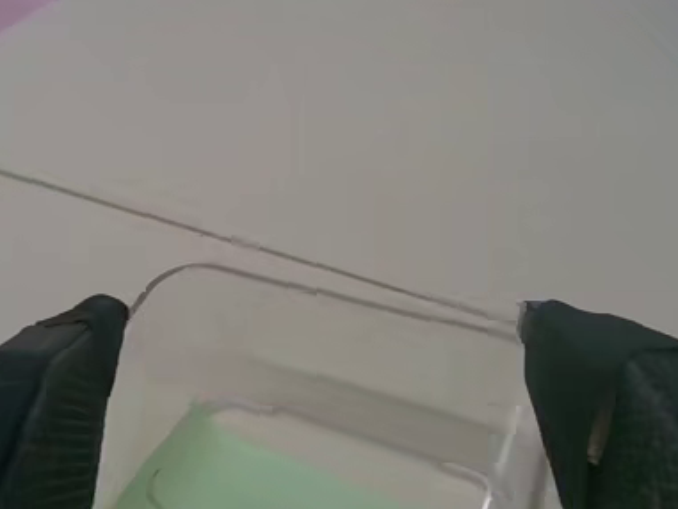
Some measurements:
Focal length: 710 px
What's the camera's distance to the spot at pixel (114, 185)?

Approximately 30.4 cm

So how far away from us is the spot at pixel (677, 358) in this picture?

Approximately 7.5 cm

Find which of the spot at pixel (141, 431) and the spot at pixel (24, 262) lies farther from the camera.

The spot at pixel (24, 262)

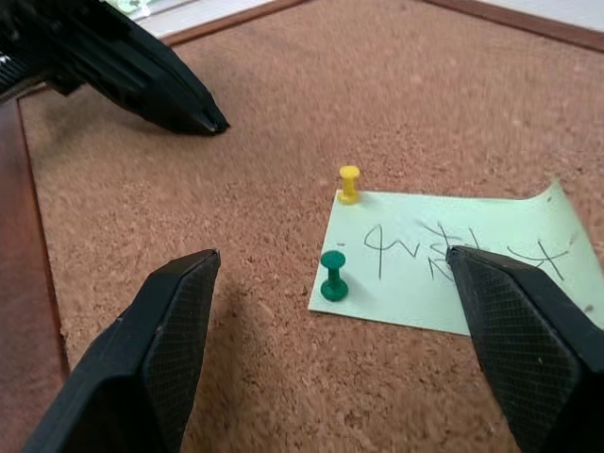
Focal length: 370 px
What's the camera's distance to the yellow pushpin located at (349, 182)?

Approximately 12.7 cm

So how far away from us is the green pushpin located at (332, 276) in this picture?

Approximately 10.3 cm

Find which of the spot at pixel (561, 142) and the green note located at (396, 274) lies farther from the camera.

The spot at pixel (561, 142)

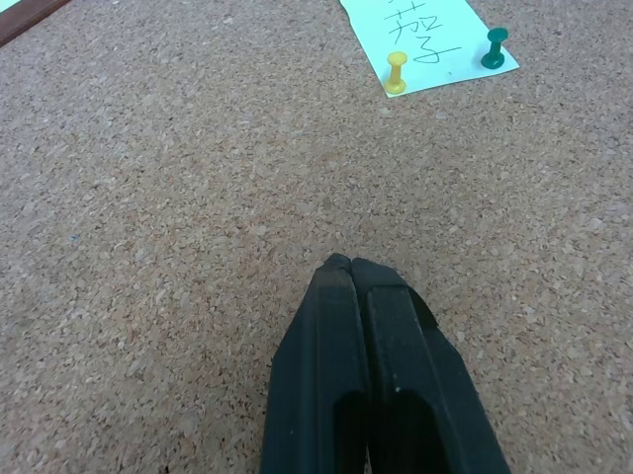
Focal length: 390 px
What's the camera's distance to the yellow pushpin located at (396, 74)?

Approximately 14.0 cm

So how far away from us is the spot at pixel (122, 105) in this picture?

Approximately 14.8 cm

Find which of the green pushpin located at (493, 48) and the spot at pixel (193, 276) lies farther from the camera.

The green pushpin located at (493, 48)

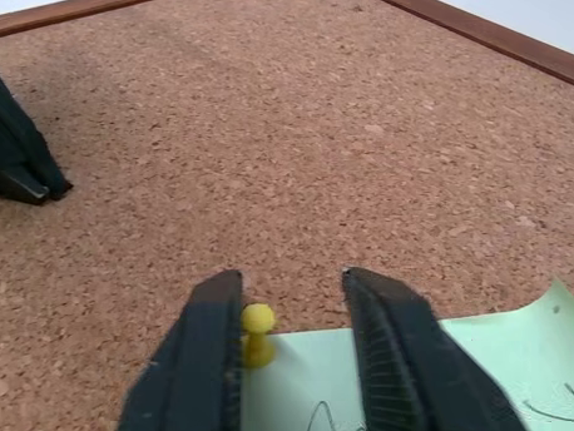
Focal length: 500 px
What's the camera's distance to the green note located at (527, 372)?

Approximately 10.3 cm

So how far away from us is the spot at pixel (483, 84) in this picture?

Approximately 19.3 cm

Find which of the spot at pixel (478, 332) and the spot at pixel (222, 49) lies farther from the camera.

The spot at pixel (222, 49)

